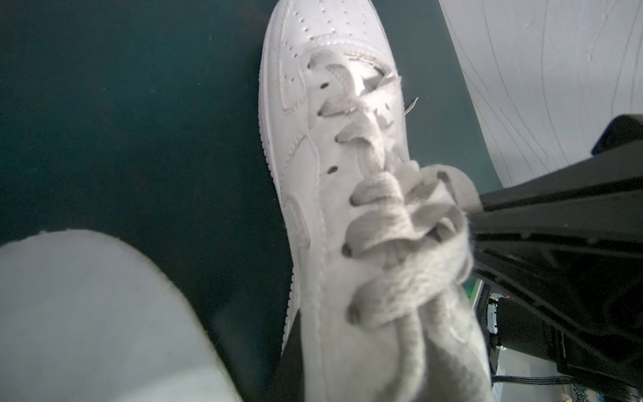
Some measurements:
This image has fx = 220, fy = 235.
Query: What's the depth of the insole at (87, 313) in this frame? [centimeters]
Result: Relative to the camera, the insole at (87, 313) sits at a depth of 8.4 cm.
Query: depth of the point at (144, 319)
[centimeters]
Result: The distance between the lens and the point at (144, 319) is 9.4 cm.
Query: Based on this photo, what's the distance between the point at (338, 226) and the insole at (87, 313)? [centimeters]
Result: The segment joining the point at (338, 226) and the insole at (87, 313) has a length of 9.9 cm.
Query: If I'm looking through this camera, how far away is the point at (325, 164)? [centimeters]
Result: The camera's distance to the point at (325, 164) comes out to 8.9 cm.
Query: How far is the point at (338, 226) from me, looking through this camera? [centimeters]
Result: The depth of the point at (338, 226) is 7.4 cm.
